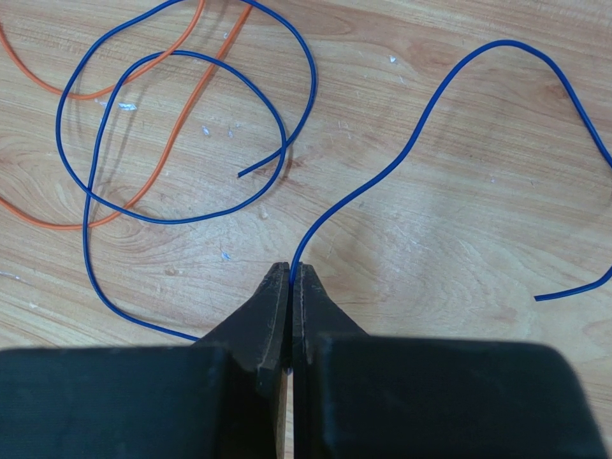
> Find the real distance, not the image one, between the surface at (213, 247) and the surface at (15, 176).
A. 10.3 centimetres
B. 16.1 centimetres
A
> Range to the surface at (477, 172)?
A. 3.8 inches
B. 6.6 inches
B
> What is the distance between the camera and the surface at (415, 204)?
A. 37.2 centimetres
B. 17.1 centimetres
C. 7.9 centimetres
B
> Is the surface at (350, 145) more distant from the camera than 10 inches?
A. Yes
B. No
B
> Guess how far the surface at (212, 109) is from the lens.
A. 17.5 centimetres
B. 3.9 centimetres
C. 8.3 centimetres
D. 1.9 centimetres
A
